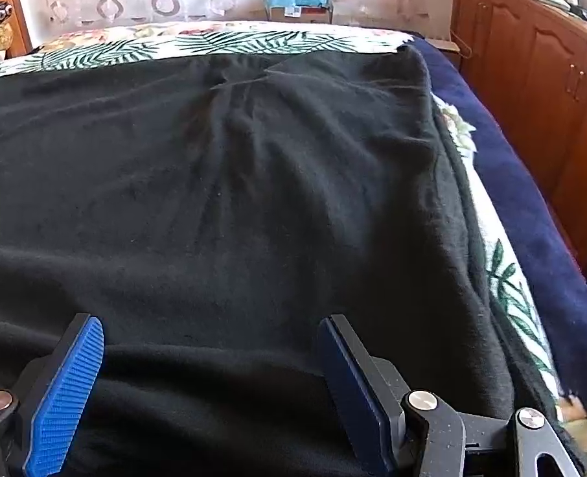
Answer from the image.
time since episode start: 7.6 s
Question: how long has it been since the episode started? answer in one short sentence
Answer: it's been 7.6 s since the episode started.

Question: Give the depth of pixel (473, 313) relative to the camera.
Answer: Looks like 0.125 m.

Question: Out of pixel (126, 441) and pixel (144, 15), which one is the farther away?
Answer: Pixel (144, 15) is further.

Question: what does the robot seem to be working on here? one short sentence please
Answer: it seems to be handling or folding a piece of dark fabric.

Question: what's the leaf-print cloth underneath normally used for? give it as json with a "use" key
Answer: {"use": "covering a surface"}

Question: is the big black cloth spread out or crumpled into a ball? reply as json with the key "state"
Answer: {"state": "spread out"}

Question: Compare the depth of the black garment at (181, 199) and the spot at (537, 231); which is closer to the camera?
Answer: The black garment.

